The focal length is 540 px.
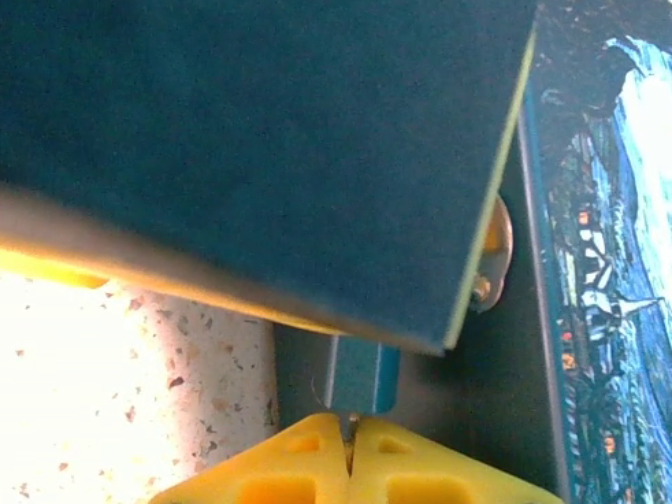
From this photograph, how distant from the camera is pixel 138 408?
119mm

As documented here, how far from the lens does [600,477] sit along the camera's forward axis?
87 millimetres

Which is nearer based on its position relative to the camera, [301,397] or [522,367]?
[522,367]

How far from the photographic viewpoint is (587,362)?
90mm

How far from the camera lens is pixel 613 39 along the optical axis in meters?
0.116

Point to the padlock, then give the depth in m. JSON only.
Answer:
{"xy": [356, 374], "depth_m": 0.082}

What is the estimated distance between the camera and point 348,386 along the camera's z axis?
8.2 centimetres

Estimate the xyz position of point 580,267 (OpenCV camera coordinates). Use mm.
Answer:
(44, 3, 95)

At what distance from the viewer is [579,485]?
0.272ft

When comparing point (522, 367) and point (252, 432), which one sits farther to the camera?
point (252, 432)

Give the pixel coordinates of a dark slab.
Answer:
(219,91)

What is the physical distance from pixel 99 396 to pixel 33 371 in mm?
14

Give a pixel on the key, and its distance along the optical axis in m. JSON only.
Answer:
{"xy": [351, 432], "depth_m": 0.084}

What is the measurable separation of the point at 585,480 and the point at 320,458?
4.3 cm

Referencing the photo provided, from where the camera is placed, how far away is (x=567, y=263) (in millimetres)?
93

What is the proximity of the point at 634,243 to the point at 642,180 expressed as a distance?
0.63 inches

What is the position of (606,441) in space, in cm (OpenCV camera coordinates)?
(4.6, 3.2, 9.0)

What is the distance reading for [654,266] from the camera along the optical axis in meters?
0.113

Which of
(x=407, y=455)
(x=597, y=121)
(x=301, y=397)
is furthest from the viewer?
(x=301, y=397)
